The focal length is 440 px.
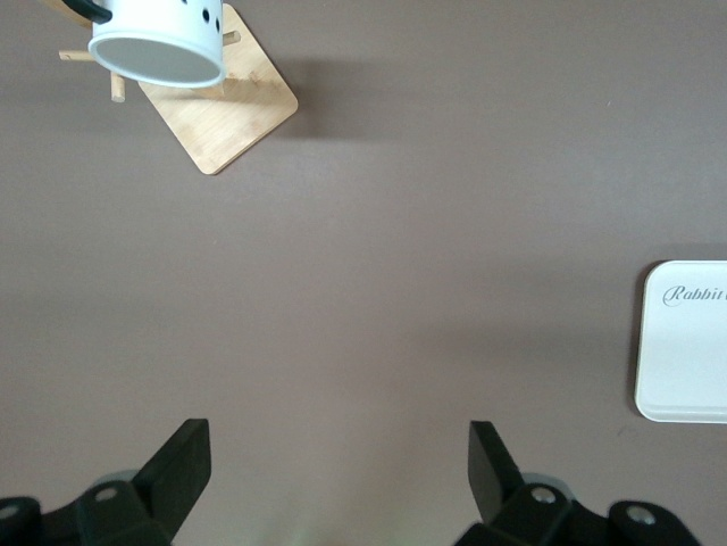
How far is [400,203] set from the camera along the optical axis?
1.903ft

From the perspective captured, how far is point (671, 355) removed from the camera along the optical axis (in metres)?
0.58

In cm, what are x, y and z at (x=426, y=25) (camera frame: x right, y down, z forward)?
(7.4, -31.5, 54.7)

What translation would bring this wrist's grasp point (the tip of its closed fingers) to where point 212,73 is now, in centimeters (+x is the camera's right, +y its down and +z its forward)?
(-10.8, -21.9, 17.1)

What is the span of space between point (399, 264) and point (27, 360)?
0.57m

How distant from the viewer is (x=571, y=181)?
1.840 ft

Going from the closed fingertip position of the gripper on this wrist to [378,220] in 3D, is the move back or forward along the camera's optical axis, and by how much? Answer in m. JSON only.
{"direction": "forward", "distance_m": 0.421}

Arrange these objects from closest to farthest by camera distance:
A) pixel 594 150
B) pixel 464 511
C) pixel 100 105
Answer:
pixel 594 150
pixel 100 105
pixel 464 511

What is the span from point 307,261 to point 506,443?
14.81 inches

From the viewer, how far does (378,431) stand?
2.056 ft

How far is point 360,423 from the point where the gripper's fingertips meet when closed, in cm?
48.5

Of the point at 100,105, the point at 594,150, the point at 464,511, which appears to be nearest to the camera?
the point at 594,150

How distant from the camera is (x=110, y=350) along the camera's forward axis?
638 millimetres

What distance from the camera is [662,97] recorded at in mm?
539

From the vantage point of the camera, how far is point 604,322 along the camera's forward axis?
1.913 feet

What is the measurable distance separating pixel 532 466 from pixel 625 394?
162mm

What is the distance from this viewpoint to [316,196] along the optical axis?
58.7cm

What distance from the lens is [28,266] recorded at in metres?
0.63

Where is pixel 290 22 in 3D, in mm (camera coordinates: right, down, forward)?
(-98, -326, 558)

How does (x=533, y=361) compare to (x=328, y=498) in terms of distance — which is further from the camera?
(x=328, y=498)

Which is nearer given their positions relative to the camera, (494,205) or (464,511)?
(494,205)

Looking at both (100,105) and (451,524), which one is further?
(451,524)

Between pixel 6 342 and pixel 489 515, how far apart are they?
2.546 feet

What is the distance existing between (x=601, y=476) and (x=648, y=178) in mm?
410

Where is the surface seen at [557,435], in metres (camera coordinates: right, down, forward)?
(0.265, 0.219, 0.609)

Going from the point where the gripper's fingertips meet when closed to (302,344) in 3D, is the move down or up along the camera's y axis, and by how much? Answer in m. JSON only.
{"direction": "down", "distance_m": 0.030}

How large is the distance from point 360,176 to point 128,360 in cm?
42.7
